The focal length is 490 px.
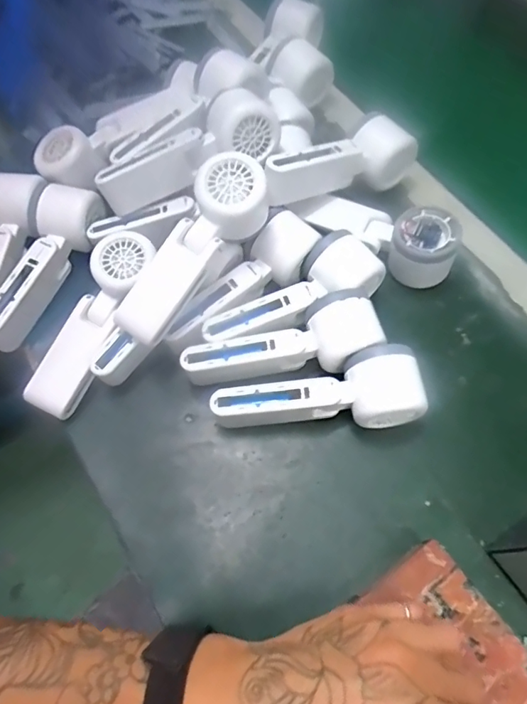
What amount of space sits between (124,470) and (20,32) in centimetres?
40.9

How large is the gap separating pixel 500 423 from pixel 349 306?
0.527ft

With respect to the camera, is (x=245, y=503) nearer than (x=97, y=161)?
Yes

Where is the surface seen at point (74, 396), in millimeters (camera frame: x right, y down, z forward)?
(-158, 37, 412)

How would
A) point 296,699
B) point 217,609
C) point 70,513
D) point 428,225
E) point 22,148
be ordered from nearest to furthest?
point 296,699
point 217,609
point 428,225
point 22,148
point 70,513

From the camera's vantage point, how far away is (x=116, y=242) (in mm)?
418

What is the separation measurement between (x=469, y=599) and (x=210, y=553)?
0.600ft

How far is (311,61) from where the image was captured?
0.532 meters

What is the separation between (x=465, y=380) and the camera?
42.9 centimetres

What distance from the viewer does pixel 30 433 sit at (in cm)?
101.4

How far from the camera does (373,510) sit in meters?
0.385

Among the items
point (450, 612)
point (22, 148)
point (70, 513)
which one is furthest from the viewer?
point (70, 513)

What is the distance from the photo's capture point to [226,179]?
1.260 feet

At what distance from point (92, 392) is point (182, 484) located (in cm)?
11.3

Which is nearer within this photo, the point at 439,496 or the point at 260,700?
the point at 260,700

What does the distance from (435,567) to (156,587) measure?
199 millimetres

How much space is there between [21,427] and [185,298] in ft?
2.584

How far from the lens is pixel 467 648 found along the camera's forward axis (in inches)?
12.40

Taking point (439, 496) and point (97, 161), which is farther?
point (97, 161)

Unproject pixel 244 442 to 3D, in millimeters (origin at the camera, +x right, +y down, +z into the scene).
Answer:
(-16, 76, 418)

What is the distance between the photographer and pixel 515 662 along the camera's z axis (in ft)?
1.015

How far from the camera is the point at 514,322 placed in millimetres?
443

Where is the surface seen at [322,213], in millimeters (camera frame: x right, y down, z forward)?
(55, -130, 464)
